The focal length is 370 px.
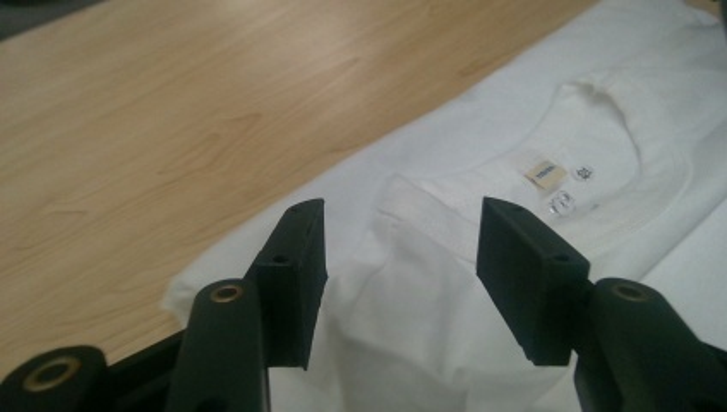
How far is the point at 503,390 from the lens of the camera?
0.129m

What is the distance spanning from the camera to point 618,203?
16.8 cm

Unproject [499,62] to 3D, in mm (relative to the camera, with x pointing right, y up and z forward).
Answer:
(81, 86, 222)

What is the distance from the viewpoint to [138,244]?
17.0 centimetres

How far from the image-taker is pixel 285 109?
0.693 feet

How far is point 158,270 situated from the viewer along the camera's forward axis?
0.534 feet

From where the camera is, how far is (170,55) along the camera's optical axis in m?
0.244

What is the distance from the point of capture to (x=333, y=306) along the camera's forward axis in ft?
0.480

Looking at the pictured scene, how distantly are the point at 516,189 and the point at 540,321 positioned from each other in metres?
0.112

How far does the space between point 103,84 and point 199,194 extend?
4.67 inches

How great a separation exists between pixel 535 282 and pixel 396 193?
0.104 metres

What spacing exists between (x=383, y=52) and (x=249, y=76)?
0.084m

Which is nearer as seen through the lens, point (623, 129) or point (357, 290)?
point (357, 290)

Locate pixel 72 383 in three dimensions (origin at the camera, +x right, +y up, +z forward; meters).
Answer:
(-0.038, -0.023, 0.048)

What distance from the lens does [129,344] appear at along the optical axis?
14.7cm

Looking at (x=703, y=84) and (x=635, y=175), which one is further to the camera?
(x=703, y=84)

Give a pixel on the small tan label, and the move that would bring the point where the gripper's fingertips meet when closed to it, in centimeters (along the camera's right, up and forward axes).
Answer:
(542, 174), offset (7.6, 2.3, 6.5)

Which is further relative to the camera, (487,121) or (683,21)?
(683,21)
